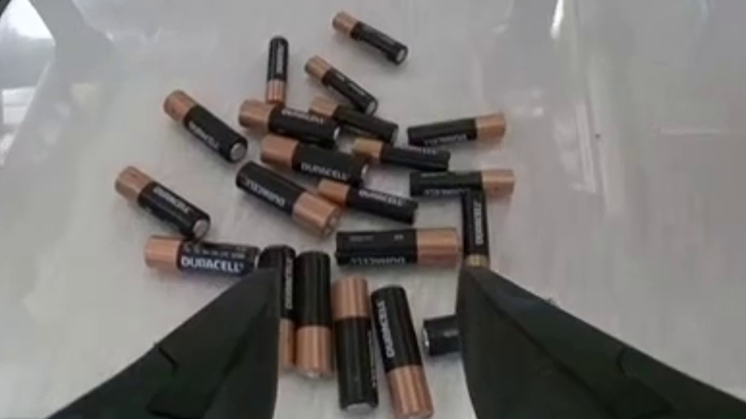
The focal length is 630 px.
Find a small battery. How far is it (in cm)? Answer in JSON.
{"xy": [491, 180], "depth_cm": 26.0}
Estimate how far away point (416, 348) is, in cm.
22.5
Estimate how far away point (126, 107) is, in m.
0.324
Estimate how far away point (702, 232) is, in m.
0.243
